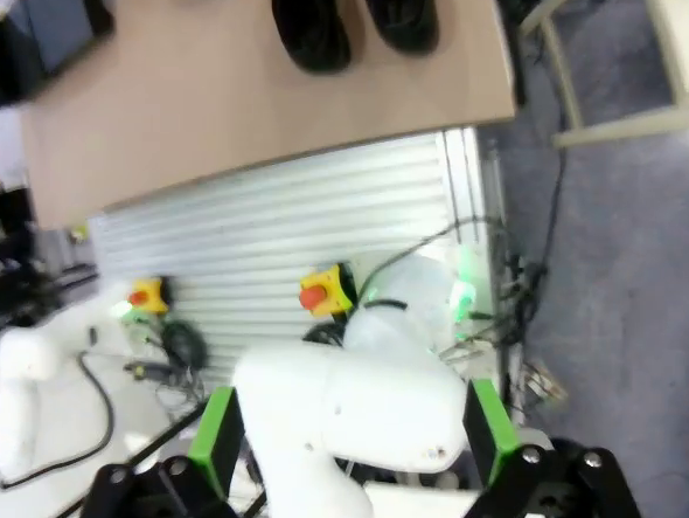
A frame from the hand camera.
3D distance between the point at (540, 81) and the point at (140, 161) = 116 centimetres.
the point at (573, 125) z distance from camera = 112 centimetres.
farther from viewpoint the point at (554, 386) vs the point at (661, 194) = The point at (554, 386).
